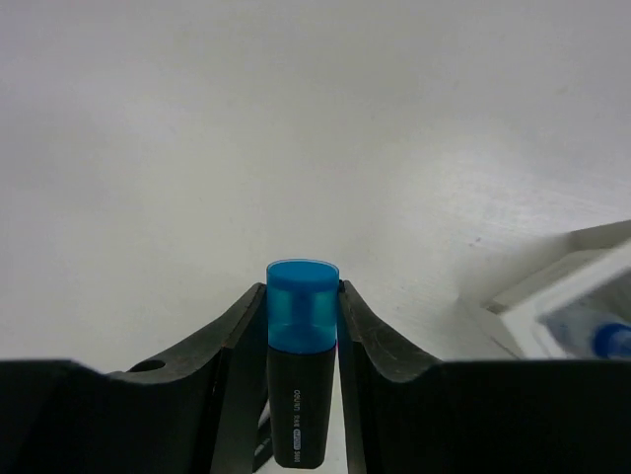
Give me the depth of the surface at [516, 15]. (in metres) Around 0.325 metres.
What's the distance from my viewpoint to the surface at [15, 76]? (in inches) 17.1 inches.
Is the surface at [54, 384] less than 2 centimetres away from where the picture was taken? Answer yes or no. No
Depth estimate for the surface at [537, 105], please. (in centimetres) Roughly 31.8 centimetres.
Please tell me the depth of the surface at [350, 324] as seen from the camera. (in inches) About 3.9 inches.
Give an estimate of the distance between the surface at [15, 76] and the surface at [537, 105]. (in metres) Just about 0.539 metres.
